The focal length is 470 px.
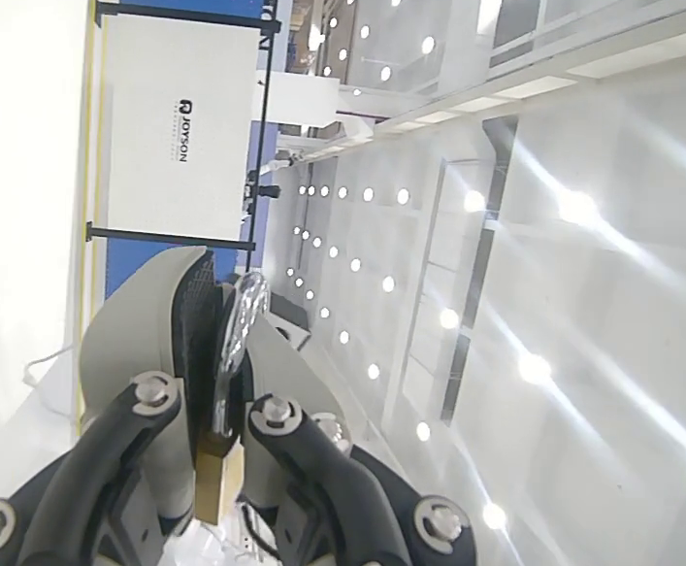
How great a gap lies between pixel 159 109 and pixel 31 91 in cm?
266.9

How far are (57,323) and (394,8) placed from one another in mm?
11830

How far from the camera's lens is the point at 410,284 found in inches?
428.36

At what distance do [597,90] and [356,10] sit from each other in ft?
20.302

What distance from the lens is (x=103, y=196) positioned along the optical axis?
285.4cm

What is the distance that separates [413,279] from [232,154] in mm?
8166

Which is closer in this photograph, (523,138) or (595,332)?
(595,332)

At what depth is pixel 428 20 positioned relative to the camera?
32.960 feet

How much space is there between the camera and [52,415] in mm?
2656

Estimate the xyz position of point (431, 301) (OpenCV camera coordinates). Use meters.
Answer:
(1.823, 0.398, 10.563)

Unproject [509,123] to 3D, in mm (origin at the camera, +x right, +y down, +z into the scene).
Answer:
(2985, -2902, 9391)

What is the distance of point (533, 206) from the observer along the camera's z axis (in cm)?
899.5

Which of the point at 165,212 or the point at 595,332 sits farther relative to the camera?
the point at 595,332

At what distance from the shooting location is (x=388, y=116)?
10971 millimetres

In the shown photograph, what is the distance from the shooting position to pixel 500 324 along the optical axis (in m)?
9.397

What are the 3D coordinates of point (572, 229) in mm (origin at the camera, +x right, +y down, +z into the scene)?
(3611, -846, 8398)

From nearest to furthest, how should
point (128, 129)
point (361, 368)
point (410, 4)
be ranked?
point (128, 129), point (410, 4), point (361, 368)

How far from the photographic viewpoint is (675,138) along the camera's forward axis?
7158mm

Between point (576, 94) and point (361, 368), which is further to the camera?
point (361, 368)

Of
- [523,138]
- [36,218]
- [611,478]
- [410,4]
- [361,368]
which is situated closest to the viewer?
[36,218]

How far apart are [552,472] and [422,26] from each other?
8.720 m

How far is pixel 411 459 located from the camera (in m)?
10.711

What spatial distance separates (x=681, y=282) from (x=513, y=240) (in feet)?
8.883
